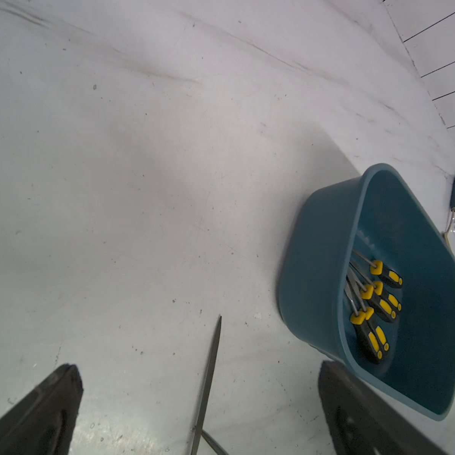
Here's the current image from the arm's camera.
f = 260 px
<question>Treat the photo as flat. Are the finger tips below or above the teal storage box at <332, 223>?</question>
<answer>The finger tips appear below the teal storage box at <332, 223> in the photo.</answer>
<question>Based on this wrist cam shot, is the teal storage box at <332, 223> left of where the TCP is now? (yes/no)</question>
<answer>no</answer>
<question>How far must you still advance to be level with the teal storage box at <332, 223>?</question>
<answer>About 12.4 centimeters, forward only.</answer>
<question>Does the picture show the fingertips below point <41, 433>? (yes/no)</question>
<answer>No.</answer>
